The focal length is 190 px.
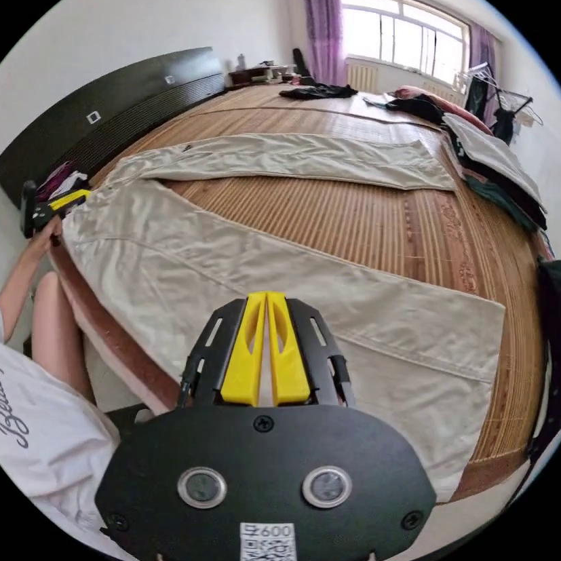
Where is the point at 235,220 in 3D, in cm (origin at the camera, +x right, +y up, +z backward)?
(-8.2, 10.8, -32.9)

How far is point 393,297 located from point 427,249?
0.124 meters

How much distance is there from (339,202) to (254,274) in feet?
0.681

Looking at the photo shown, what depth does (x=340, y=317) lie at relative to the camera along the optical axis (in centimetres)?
23.2

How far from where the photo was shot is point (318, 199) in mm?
337

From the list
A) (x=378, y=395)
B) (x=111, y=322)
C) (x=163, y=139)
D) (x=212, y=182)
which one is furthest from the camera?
(x=163, y=139)

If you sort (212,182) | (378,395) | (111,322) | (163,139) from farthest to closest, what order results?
1. (163,139)
2. (212,182)
3. (111,322)
4. (378,395)

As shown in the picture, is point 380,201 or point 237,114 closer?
point 380,201

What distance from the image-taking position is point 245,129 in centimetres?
54.4

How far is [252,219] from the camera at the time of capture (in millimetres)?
328

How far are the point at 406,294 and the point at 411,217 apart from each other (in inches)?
6.59

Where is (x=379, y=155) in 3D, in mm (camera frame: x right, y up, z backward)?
(267, 322, -398)

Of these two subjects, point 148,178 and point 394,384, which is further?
point 148,178

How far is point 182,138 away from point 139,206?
479 millimetres

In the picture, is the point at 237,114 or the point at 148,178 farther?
the point at 237,114

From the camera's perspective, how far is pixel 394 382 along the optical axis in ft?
0.606

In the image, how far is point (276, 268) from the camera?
278 mm

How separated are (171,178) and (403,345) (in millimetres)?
581

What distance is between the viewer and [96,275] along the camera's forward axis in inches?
11.65

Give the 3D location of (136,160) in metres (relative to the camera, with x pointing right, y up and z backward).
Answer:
(-0.558, 0.468, -0.518)

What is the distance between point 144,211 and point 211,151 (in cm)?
25.6

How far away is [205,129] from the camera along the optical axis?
60.8cm

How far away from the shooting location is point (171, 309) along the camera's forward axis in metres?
0.255
